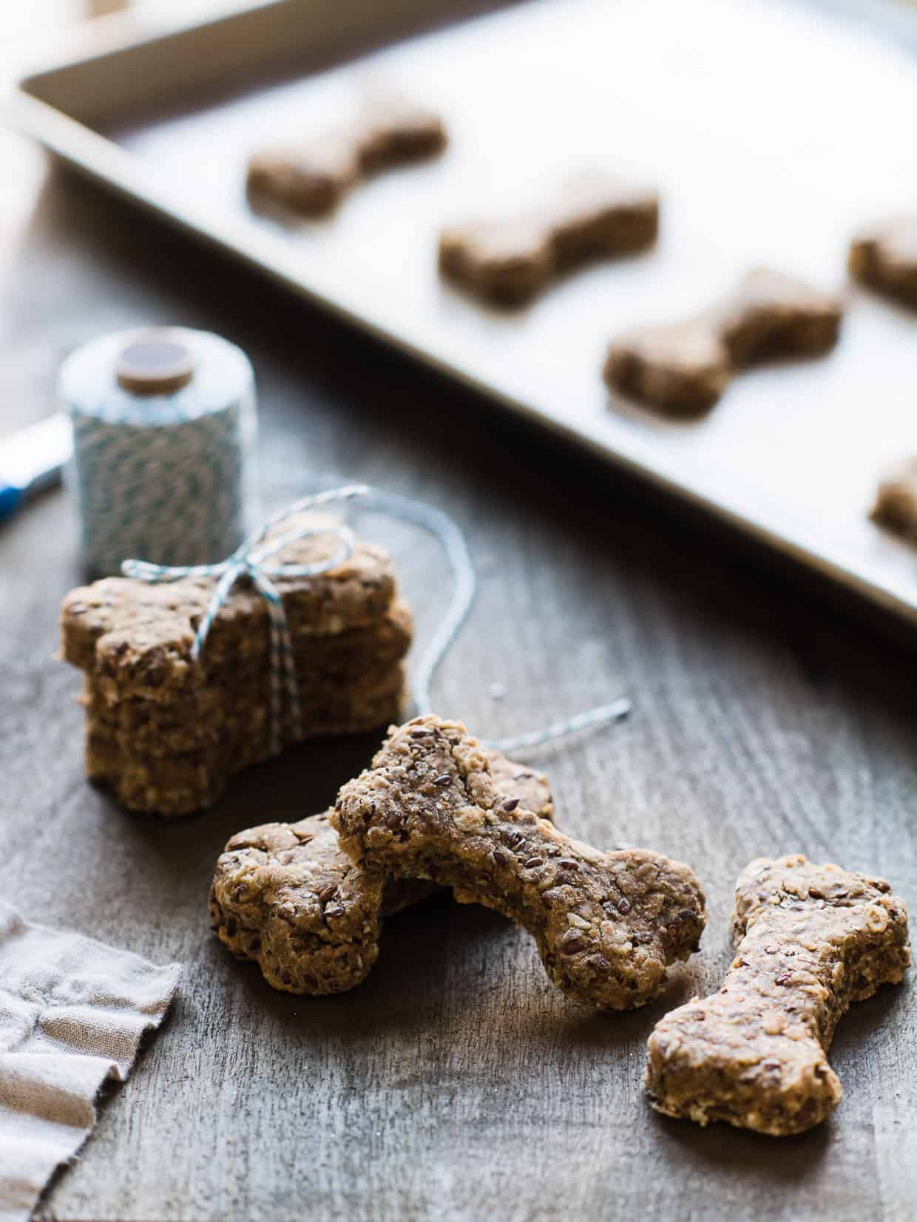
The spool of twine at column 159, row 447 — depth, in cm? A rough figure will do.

Roughly 66 cm from the viewpoint.

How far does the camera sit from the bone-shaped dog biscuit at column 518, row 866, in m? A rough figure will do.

Looks like 0.55 m.

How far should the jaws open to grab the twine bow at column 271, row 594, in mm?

Around 61 mm, I'd say.

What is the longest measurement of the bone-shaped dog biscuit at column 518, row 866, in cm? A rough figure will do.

Roughly 9 cm at its longest.

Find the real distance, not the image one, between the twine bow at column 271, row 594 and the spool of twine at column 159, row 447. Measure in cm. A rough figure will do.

Around 8 cm.

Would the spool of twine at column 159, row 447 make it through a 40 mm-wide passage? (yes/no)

no

